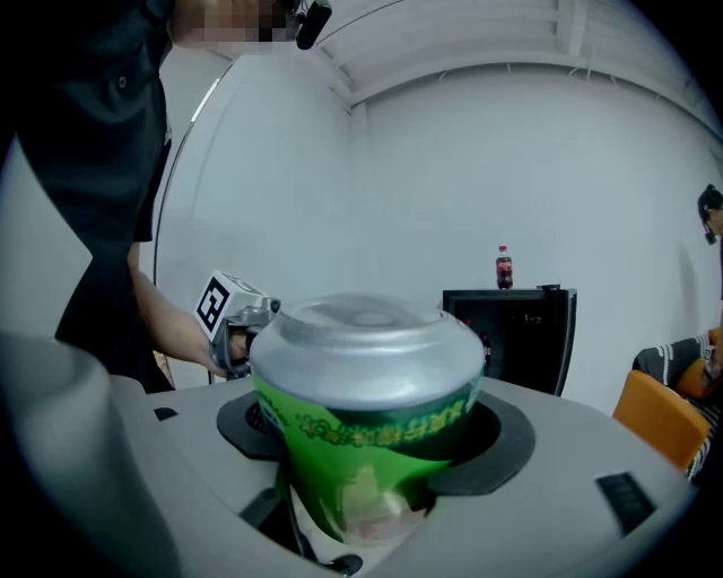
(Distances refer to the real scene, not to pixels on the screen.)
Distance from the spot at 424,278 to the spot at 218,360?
It's about 99.1 cm.
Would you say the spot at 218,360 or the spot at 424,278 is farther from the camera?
The spot at 424,278 is further away.
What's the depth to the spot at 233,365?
Around 17.2 cm.
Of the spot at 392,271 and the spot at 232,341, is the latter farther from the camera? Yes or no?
No
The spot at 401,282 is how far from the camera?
The depth is 105.8 cm.
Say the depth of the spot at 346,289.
It's 108.7 cm away.
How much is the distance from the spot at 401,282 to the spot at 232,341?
My estimate is 97.3 cm.
